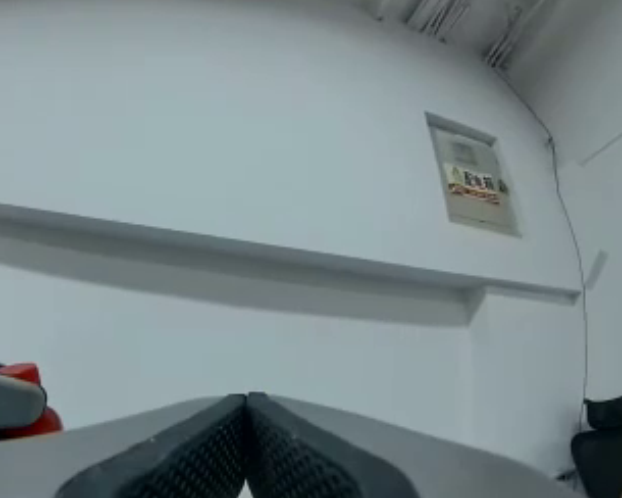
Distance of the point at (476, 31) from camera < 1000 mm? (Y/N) N
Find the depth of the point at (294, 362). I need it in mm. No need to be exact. 949
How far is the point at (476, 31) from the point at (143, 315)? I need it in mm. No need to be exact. 2487
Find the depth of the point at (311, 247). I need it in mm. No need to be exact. 917
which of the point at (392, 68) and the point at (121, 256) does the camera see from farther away point at (392, 68)
